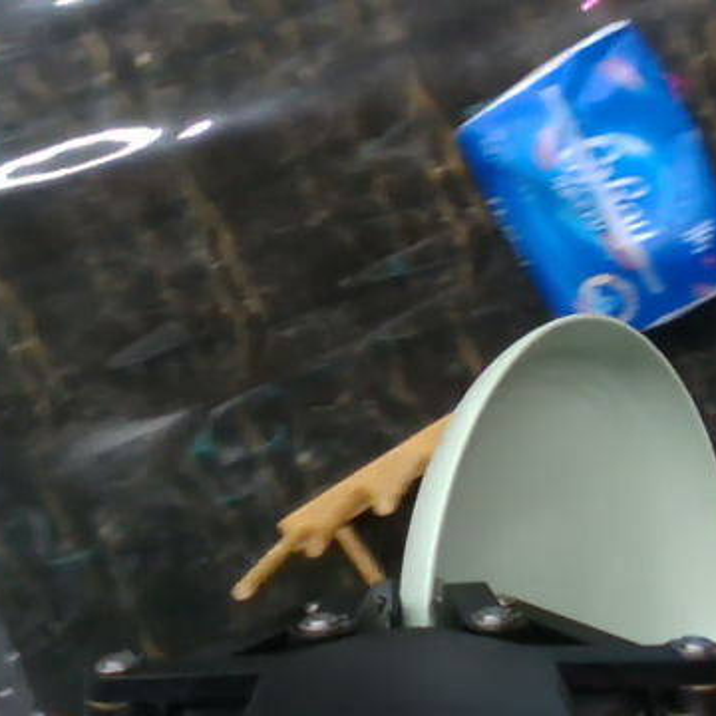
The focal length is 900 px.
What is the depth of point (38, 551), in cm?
60.2
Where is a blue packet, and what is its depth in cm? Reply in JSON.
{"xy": [583, 148], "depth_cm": 44.4}
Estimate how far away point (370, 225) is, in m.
0.523
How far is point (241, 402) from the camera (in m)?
0.559
